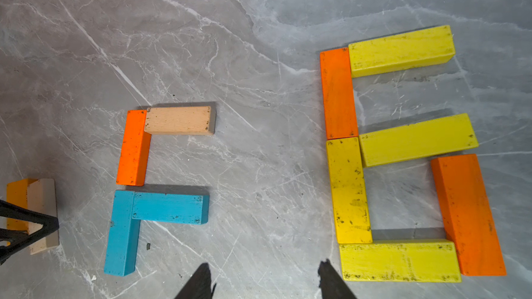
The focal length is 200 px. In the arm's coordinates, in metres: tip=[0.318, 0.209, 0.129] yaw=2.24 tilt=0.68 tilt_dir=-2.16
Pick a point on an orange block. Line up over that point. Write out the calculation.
Orange block: pixel (465, 206)
Going straight down, the gripper lands at: (294, 234)
Error right in the image ≈ 0.141 m
Error up in the image ≈ 0.029 m
Image right, in the arm's axes = (cos(yaw), sin(yaw)) = (cos(2.24), sin(2.24)) = (-0.620, 0.784)
Image up, in the arm's axes = (-sin(yaw), cos(yaw)) = (-0.784, -0.620)
Move = error right * image right + error up * image up = 0.141 * (-0.620, 0.784) + 0.029 * (-0.784, -0.620) = (-0.110, 0.093) m
Goal = tip + move = (0.318, 0.209) + (-0.110, 0.093) = (0.208, 0.302) m
Distance to move = sqrt((-0.110)^2 + 0.093^2) = 0.144 m
Lined up before the move (within 0.02 m)? 0.144 >= 0.02, so no
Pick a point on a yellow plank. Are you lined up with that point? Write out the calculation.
Yellow plank: pixel (421, 48)
Going straight down, the gripper lands at: (294, 234)
Error right in the image ≈ 0.124 m
Error up in the image ≈ 0.165 m
Image right, in the arm's axes = (cos(yaw), sin(yaw)) = (cos(2.24), sin(2.24)) = (-0.620, 0.784)
Image up, in the arm's axes = (-sin(yaw), cos(yaw)) = (-0.784, -0.620)
Move = error right * image right + error up * image up = 0.124 * (-0.620, 0.784) + 0.165 * (-0.784, -0.620) = (-0.206, -0.005) m
Goal = tip + move = (0.318, 0.209) + (-0.206, -0.005) = (0.112, 0.204) m
Distance to move = sqrt((-0.206)^2 + (-0.005)^2) = 0.206 m
Lined up (within 0.02 m)? 0.206 >= 0.02, so no
